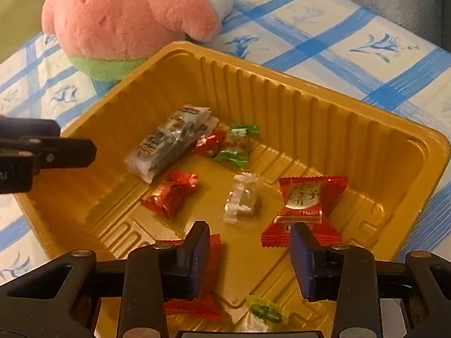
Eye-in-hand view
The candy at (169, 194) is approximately 2.4 centimetres in width.
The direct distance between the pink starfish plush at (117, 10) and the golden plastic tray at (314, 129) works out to 23.2 centimetres.
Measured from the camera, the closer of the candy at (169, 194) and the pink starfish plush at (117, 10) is the candy.
